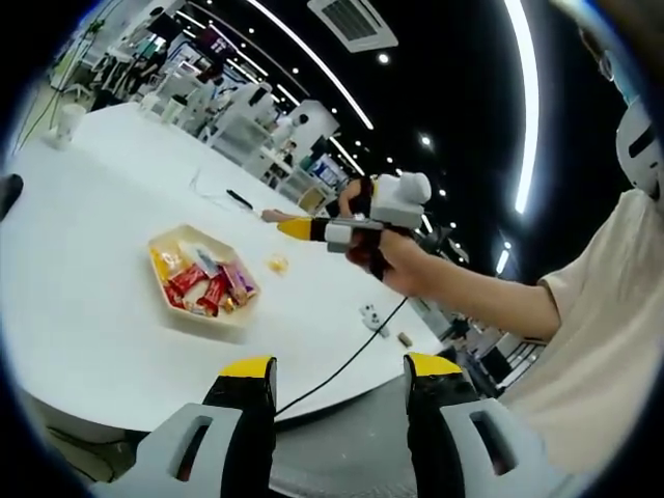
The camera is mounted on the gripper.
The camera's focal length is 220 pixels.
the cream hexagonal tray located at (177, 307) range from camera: 0.222 m
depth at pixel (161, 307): 0.217 m
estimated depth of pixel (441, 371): 0.079 m
